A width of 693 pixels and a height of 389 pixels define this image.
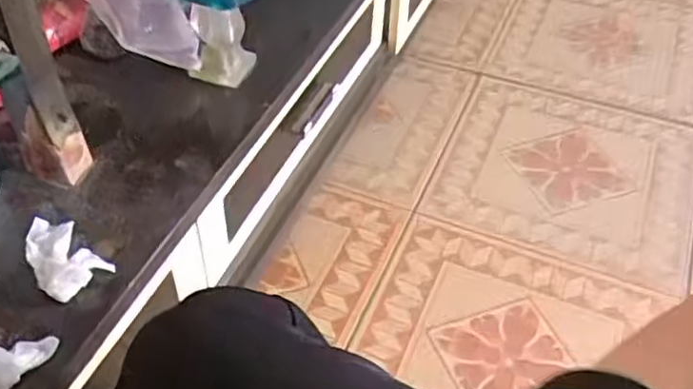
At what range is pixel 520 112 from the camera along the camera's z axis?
138.2 centimetres

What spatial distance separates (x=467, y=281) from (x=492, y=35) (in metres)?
0.716

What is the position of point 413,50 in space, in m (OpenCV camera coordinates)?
(0.141, -0.305, 1.497)

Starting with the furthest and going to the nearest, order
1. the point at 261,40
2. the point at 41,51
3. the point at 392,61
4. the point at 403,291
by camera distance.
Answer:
the point at 392,61
the point at 403,291
the point at 261,40
the point at 41,51

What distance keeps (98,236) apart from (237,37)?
0.310 metres

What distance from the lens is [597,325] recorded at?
40.22 inches

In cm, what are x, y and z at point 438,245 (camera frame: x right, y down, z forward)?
(14.4, 8.1, 111.2)

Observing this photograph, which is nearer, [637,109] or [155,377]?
[155,377]

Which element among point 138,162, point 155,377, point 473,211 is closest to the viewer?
point 155,377

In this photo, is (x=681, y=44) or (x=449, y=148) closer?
(x=449, y=148)

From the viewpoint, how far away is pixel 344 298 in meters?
1.027

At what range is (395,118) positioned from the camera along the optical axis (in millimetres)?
1356

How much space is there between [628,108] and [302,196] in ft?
2.225

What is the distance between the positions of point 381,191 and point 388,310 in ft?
0.837

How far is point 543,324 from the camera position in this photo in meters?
1.018

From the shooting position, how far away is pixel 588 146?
51.73 inches

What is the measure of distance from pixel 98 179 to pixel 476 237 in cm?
64.0

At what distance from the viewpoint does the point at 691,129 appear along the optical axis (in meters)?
1.358

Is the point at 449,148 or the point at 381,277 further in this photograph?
the point at 449,148

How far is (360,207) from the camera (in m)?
1.169

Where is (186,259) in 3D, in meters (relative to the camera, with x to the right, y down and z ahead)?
(-0.177, 0.071, 0.751)

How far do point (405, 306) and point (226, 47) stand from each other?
18.16 inches

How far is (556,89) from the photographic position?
144.8 cm
